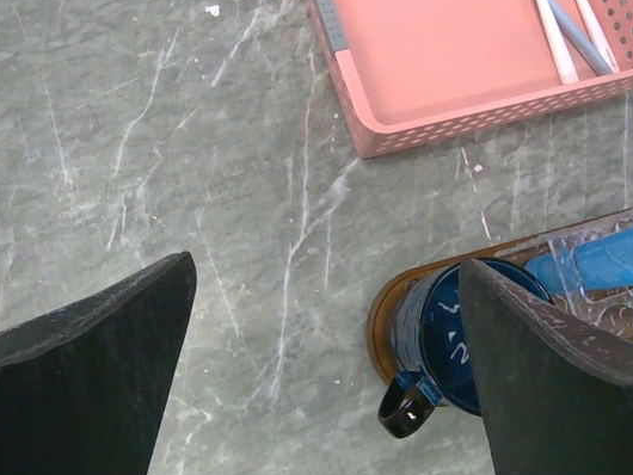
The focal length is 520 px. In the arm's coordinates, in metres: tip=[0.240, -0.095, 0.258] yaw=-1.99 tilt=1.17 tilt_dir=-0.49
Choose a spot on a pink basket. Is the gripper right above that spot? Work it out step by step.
Pink basket: at (426, 22)
Where the gripper would land: (276, 320)
Gap right in the image ≈ 0.119 m
Gap up in the image ≈ 0.263 m
Image right, in the arm's axes = (cos(yaw), sin(yaw)) = (cos(-1.99), sin(-1.99)) = (-0.407, -0.913)
Image up, in the arm's axes = (-sin(yaw), cos(yaw)) = (0.913, -0.407)
Move = gap right × image right + gap up × image up = 0.119 × (-0.407, -0.913) + 0.263 × (0.913, -0.407) = (0.192, -0.216) m
New position = tip + move = (0.240, -0.095) + (0.192, -0.216) = (0.432, -0.311) m
Length of the move = √(0.192² + (-0.216)²) = 0.289 m
Lined up (within 0.02 m)? 0.289 ≥ 0.02, so no
